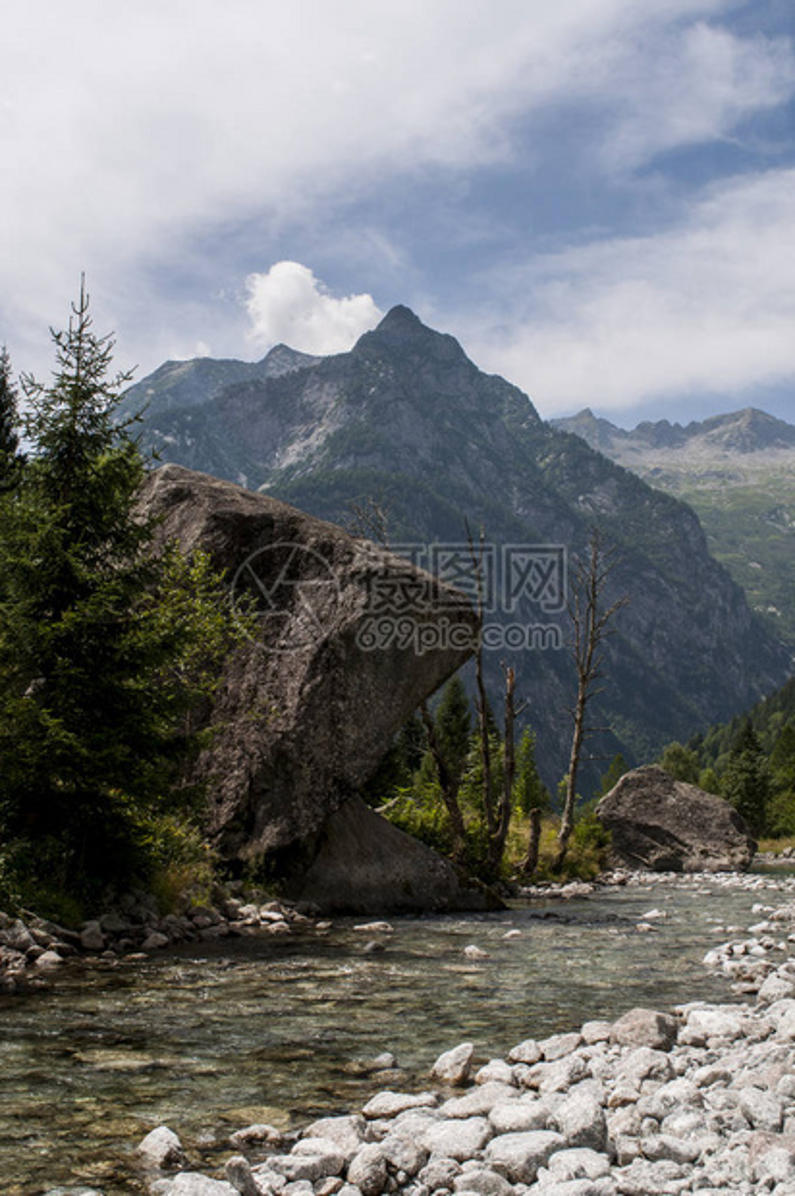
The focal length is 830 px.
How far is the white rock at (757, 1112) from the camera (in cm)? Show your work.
Endpoints: (739, 1108), (783, 1108)
True size ≈ 25.4 cm
Size in pixels = 783 − 739 = 44 px
Distance = focal length × true size ÷ size in pixels = 830 × 25.4 ÷ 44 = 479.1 cm
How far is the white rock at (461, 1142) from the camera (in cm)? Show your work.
Endpoints: (422, 1142), (492, 1137)
True size ≈ 39.3 cm
Size in pixels = √((492 − 422)² + (1142 − 1137)²) = 70 px
Distance = focal length × true size ÷ size in pixels = 830 × 39.3 ÷ 70 = 466.0 cm
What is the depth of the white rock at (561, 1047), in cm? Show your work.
Endpoints: (542, 1052), (582, 1038)
True size ≈ 33.1 cm
Size in pixels = √((582 − 542)² + (1052 − 1038)²) = 42 px
Distance = focal length × true size ÷ size in pixels = 830 × 33.1 ÷ 42 = 654.1 cm
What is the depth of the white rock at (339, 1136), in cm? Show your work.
Endpoints: (302, 1136), (368, 1136)
True size ≈ 37.7 cm
Size in pixels = 368 − 302 = 66 px
Distance = focal length × true size ÷ size in pixels = 830 × 37.7 ÷ 66 = 474.1 cm
